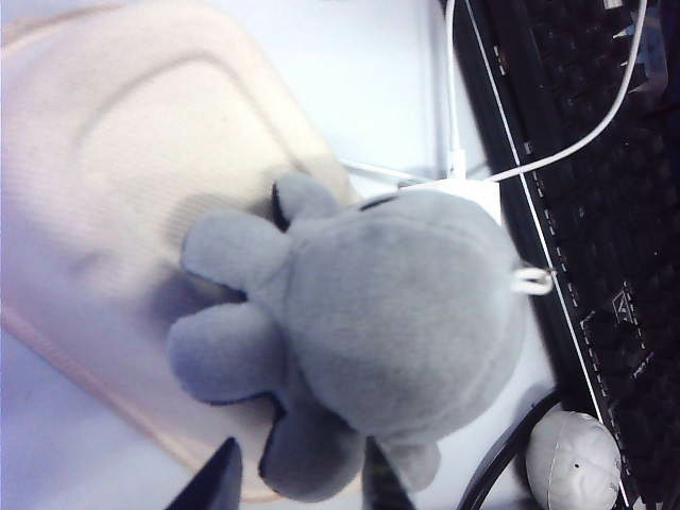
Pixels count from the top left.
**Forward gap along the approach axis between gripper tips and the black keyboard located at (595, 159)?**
About 21.5 cm

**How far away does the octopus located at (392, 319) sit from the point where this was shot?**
About 9.0 cm

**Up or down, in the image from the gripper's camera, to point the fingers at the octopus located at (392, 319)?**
Up

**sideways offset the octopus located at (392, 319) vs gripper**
Right: 1.7 cm

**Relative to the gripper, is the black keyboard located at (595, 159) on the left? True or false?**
False

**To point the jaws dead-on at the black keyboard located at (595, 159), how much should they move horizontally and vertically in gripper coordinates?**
Right: 15.2 cm, down: 2.1 cm

